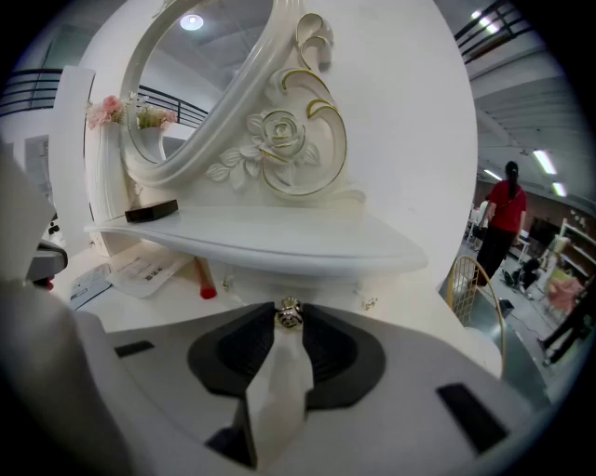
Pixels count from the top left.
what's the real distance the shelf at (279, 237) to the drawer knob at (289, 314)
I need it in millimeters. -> ~60mm
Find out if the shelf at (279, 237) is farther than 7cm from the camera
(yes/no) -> yes
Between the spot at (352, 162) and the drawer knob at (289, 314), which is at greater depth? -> the spot at (352, 162)
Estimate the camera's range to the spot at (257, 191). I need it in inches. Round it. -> ~8in
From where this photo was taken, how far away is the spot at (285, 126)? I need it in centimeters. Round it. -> ~15cm
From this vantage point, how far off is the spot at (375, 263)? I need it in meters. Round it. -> ~0.07m
